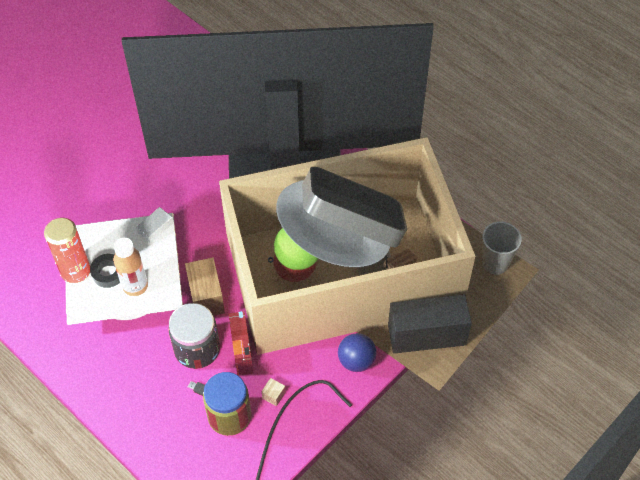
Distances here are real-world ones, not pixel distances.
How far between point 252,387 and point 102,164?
22.50 inches

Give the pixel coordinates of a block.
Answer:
[401,259]

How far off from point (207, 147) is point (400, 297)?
46.7 centimetres

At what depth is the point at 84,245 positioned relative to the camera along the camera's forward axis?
186.5 centimetres

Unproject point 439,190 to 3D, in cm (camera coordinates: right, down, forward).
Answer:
(20.8, -8.6, 182.2)

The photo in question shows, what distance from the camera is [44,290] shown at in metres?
1.901

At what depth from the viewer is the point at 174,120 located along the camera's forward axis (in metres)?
1.876

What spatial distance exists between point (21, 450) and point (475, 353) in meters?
1.076

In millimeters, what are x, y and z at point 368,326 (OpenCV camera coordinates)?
(86, 153, 1847)

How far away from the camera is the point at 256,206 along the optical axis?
1.893 m

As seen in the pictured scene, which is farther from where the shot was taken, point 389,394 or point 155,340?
point 389,394

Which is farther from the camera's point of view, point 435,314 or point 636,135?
point 636,135

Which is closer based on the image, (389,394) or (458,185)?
(389,394)

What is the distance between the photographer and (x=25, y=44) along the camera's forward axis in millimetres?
2232

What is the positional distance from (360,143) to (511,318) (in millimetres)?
799

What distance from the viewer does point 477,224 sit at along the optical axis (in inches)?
106.45

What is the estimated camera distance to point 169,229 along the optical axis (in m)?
1.883

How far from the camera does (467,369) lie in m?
2.479
